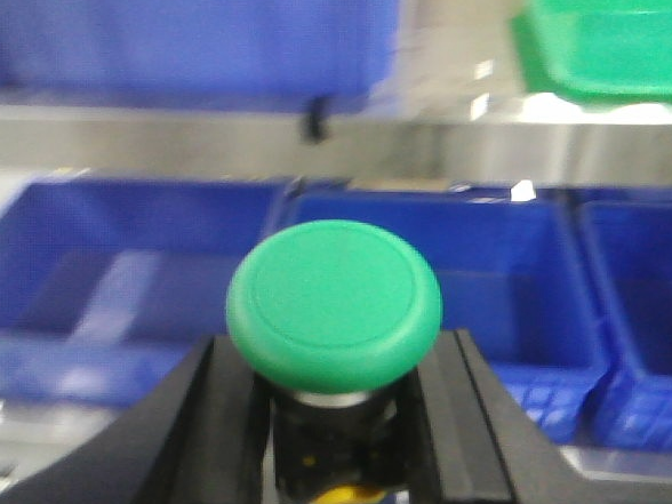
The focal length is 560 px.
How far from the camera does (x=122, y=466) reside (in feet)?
0.238

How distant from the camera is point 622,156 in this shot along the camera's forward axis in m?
0.418

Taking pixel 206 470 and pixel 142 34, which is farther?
pixel 142 34

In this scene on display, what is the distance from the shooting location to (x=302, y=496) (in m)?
0.111

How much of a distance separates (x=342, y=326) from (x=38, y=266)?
960mm

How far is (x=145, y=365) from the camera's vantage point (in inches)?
28.29

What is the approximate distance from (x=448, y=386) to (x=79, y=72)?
46.0cm

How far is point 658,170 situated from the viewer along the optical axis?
423mm

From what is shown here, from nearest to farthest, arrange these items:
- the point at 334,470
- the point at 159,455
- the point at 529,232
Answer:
the point at 159,455 → the point at 334,470 → the point at 529,232

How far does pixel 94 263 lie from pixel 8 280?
0.124 metres

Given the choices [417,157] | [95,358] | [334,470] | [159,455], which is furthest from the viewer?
[95,358]

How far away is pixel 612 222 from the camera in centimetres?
84.9

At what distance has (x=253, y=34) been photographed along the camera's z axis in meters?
0.421

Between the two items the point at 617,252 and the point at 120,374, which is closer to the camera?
the point at 120,374

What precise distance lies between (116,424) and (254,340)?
23 mm

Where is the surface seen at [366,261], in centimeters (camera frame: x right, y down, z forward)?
(0.5, 0.2, 9.8)

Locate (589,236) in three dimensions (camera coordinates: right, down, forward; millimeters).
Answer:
(350, -23, 785)

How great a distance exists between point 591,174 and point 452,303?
0.473 metres

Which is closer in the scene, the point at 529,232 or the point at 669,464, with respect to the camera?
the point at 669,464

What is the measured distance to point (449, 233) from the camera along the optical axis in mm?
876

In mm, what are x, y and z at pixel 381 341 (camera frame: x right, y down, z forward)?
(7, 14, 87)

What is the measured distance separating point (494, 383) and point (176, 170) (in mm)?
398

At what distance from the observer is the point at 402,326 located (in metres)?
0.089
